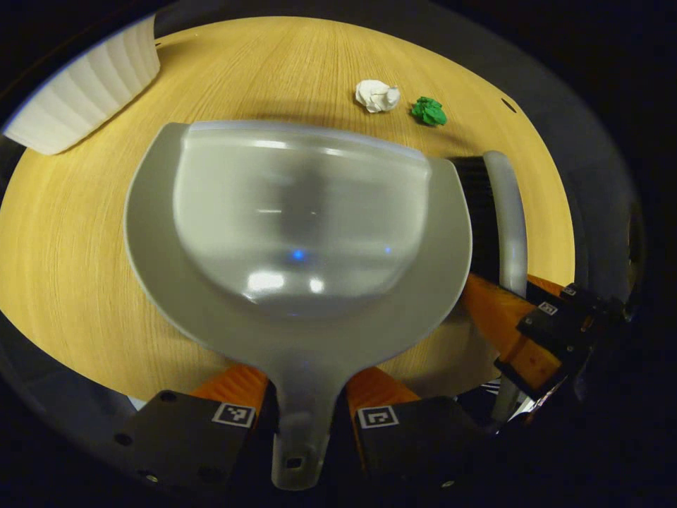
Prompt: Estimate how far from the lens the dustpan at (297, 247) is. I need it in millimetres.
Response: about 137 mm

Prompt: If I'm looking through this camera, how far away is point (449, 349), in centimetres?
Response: about 16.6 cm

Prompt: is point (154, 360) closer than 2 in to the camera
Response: no

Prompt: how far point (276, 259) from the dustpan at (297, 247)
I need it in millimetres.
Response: about 15 mm

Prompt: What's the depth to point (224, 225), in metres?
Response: about 0.126 m

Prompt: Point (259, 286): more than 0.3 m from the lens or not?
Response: no

